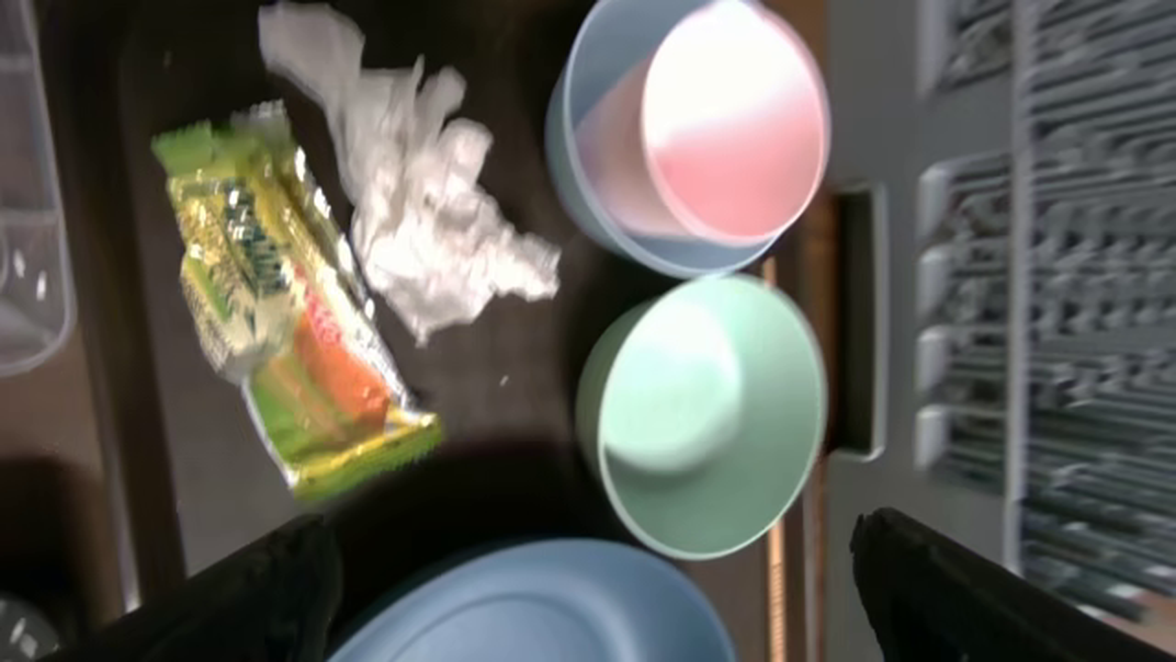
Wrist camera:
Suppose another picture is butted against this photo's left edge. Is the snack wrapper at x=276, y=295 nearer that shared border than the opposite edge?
Yes.
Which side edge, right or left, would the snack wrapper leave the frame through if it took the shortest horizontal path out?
Left.
